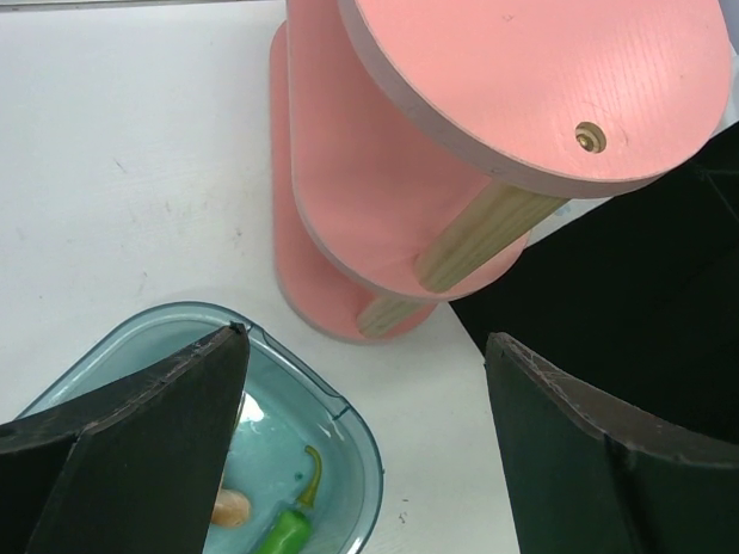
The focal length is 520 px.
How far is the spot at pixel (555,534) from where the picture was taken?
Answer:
Close to 3.5 inches.
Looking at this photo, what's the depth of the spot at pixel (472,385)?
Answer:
Estimated at 21.0 inches.
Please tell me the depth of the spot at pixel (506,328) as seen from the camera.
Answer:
The depth is 19.4 inches.
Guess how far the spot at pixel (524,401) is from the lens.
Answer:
It's about 4.3 inches away.
